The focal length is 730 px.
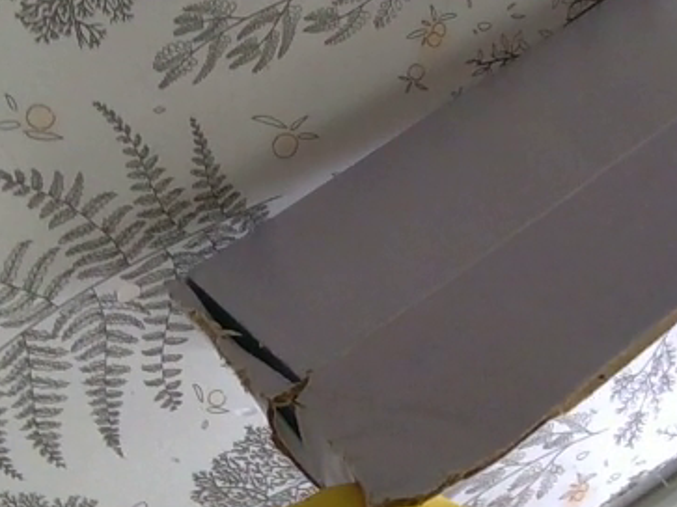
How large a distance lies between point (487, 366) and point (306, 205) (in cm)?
13.1

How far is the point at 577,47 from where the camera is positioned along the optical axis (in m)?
0.228

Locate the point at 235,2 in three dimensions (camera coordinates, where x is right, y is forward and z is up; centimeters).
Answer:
(-3.1, 22.4, 7.7)

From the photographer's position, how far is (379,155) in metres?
0.239

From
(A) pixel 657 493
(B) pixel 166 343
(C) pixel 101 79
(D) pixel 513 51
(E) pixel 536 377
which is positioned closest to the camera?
(E) pixel 536 377

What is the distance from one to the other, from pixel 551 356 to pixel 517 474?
0.700 ft

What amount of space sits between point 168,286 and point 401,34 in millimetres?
113

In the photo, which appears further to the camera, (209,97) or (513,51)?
(513,51)

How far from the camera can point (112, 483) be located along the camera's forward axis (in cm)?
24.0

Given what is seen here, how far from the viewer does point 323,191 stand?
0.237 metres

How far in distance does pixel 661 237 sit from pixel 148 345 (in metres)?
0.168

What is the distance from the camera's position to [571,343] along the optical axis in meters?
0.104

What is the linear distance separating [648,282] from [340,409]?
0.051 metres

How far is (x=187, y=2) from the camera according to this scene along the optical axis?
219mm

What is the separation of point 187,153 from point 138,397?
81 mm

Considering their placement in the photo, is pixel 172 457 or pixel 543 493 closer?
pixel 172 457

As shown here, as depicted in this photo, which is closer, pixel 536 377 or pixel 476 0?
pixel 536 377

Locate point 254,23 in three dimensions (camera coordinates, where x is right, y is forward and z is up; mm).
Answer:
(-26, 227, 72)

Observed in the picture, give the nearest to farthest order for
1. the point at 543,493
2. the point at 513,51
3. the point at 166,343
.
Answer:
the point at 166,343 → the point at 513,51 → the point at 543,493

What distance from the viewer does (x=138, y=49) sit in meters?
0.217

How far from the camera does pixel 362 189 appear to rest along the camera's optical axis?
0.212 m

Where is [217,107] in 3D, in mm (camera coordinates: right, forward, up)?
(-38, 228, 46)

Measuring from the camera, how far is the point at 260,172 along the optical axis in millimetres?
236
